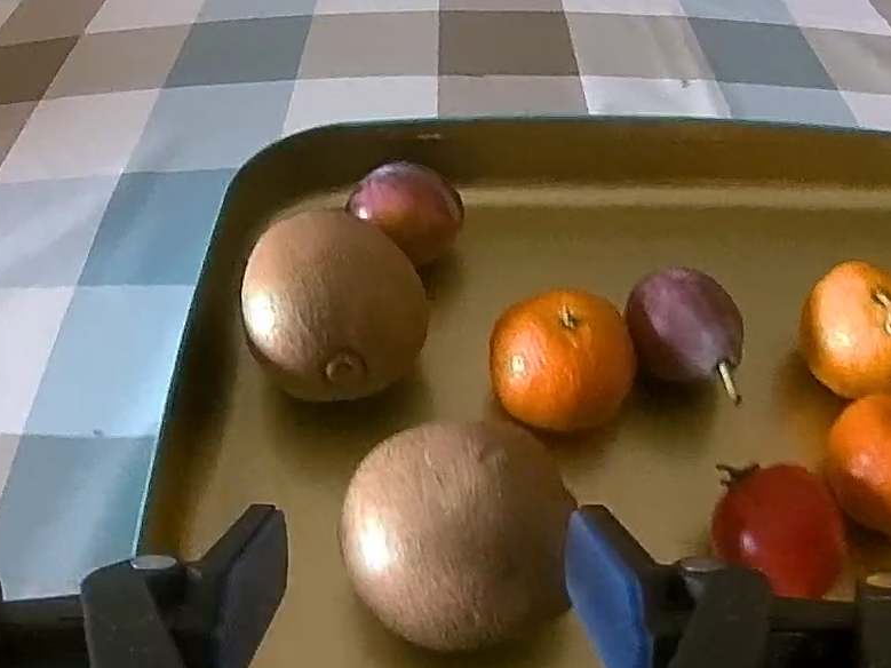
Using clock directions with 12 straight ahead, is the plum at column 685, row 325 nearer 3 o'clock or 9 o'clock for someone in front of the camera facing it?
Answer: 9 o'clock.
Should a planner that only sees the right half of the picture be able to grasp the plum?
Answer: Yes.
